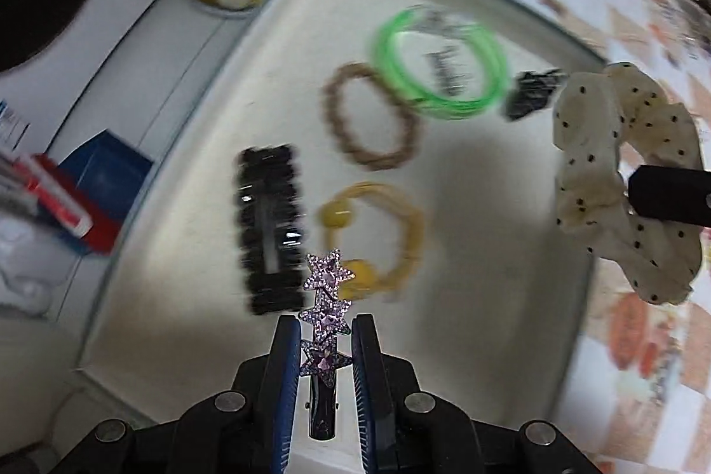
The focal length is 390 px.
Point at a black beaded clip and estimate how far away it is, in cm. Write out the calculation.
Pixel: (269, 225)
Endpoints: (239, 233), (301, 226)
Span in the image = √((301 − 239)² + (233 − 226)²) = 62 px
Physical span ≈ 2.9 cm
Distance from the camera = focal length × physical span ÷ span in the image = 390 × 2.9 ÷ 62 = 18.2 cm
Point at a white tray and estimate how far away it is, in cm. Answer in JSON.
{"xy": [170, 301], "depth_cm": 17.7}
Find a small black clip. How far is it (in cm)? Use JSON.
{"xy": [532, 91], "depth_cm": 20.2}
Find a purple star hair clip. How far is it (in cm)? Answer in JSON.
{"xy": [326, 301], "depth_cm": 12.3}
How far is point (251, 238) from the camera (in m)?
0.177
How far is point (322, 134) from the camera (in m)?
0.198
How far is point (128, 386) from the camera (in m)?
0.154
